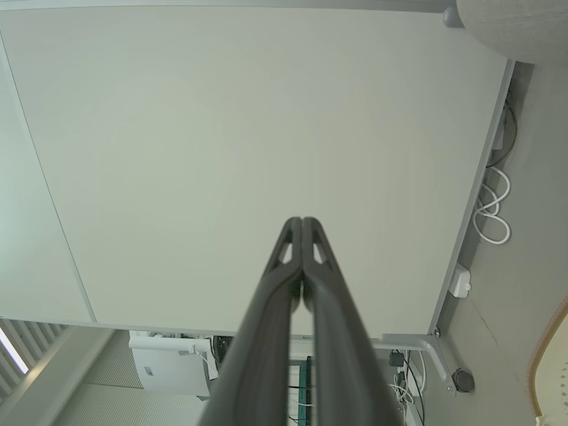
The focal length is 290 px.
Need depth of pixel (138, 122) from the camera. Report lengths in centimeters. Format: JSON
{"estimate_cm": 72.1}
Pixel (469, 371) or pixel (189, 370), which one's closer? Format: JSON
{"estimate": "pixel (469, 371)"}
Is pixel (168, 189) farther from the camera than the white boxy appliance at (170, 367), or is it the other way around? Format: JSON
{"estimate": "white boxy appliance at (170, 367)"}
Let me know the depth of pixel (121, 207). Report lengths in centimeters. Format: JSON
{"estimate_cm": 83.6}
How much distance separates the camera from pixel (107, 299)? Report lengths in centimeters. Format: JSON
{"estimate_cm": 100.4}
